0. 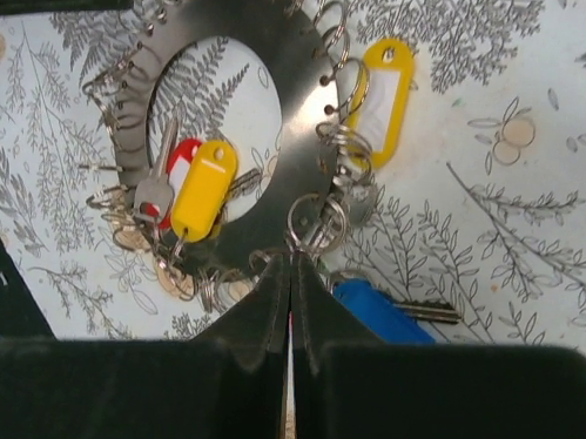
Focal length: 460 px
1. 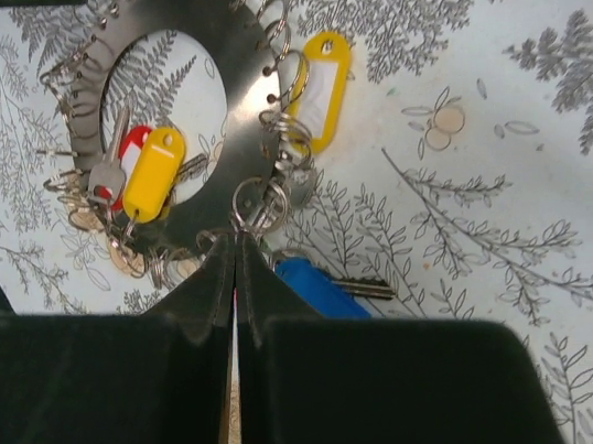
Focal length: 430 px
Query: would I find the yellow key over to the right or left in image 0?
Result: left
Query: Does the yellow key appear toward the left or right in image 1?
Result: left
